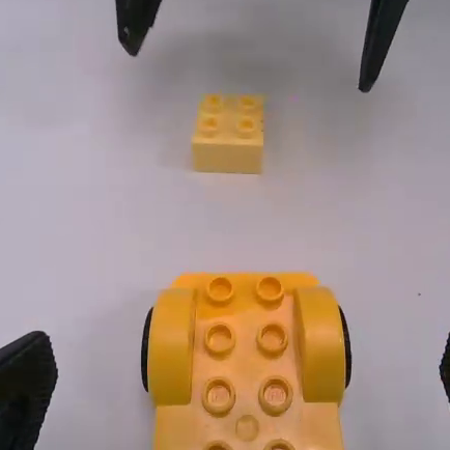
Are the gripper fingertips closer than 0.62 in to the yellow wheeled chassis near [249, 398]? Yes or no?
No.
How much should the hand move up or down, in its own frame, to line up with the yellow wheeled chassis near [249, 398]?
1.0 in down.
